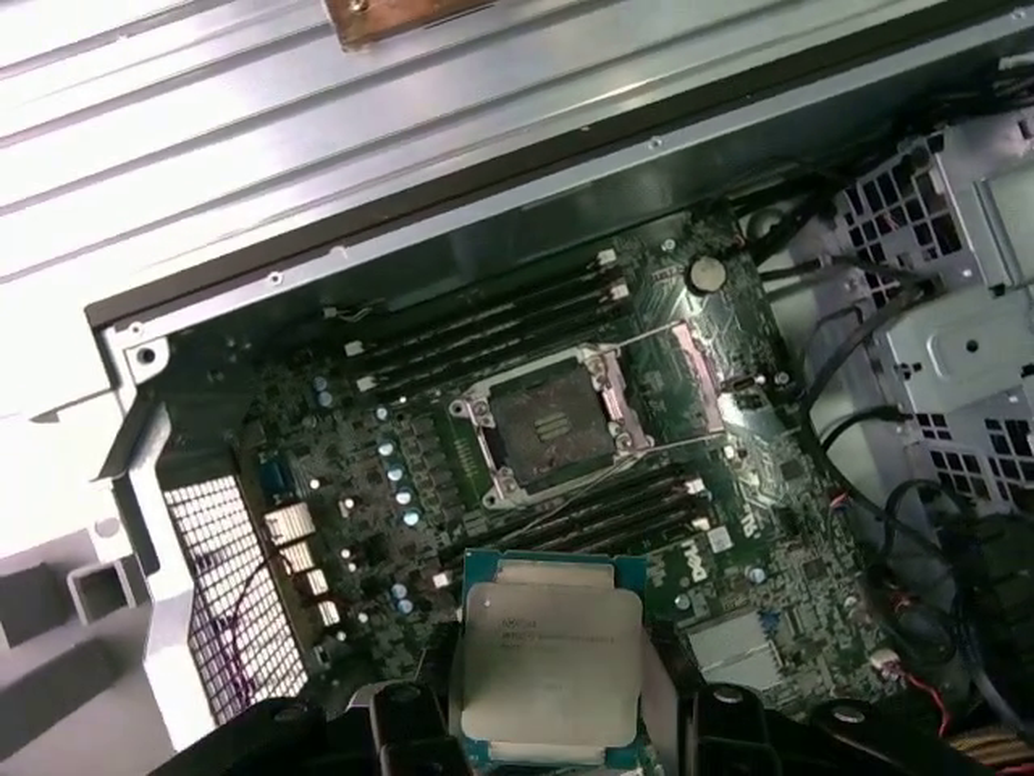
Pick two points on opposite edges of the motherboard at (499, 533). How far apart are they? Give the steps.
Physical span ≈ 29.4 cm
Endpoints: (298, 591), (800, 449)
Span in the image = √((800 − 298)² + (591 − 449)²) = 522 px
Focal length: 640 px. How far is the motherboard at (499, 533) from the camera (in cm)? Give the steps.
Distance from the camera = focal length × physical span ÷ span in the image = 640 × 29.4 ÷ 522 = 36.0 cm
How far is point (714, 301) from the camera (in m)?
0.371
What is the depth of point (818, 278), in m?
0.386
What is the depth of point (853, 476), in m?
0.385
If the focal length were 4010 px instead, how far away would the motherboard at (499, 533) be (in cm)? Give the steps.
Distance from the camera = focal length × physical span ÷ span in the image = 4010 × 29.4 ÷ 522 = 225.9 cm
